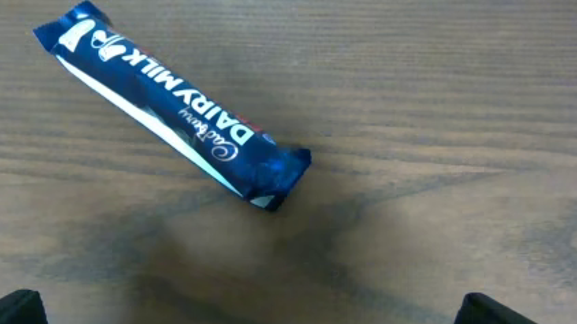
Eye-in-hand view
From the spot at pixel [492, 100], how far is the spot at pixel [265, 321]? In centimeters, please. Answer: 16 centimeters.
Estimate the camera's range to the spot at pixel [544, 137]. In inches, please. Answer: 9 inches.
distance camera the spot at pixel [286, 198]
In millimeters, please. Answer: 208 millimeters.
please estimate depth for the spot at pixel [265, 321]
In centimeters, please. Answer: 19 centimeters.
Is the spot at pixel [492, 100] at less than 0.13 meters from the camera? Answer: No.
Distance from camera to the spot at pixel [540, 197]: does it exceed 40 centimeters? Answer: No.
